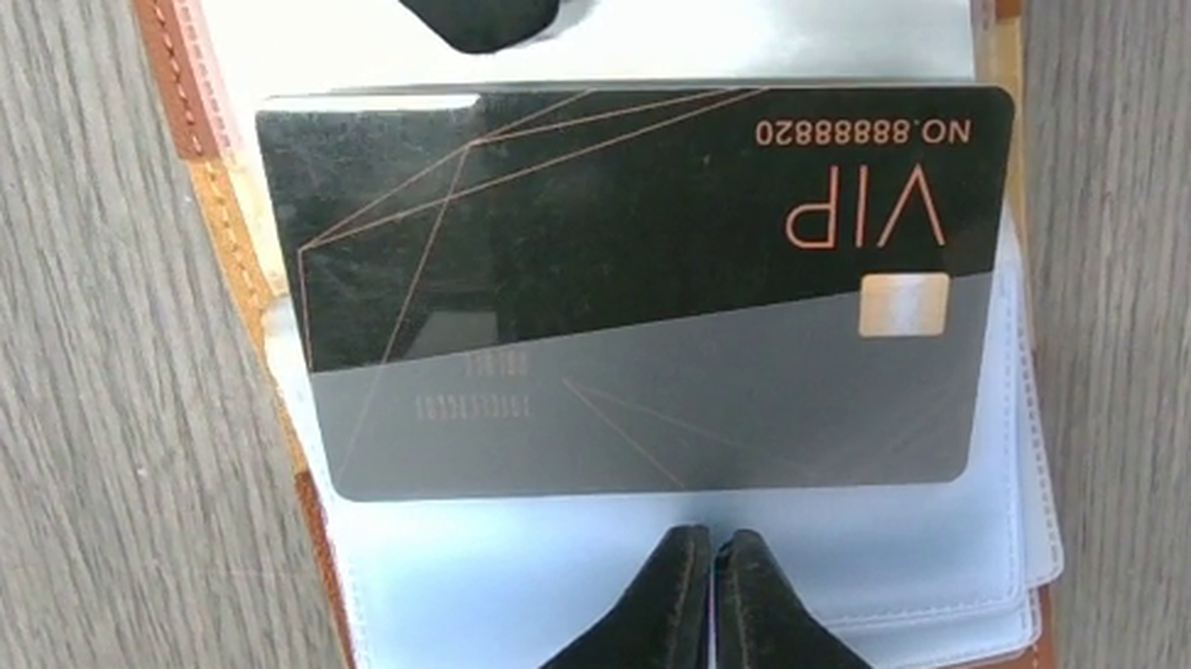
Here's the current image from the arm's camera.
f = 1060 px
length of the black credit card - 0.085m
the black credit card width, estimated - 0.052m
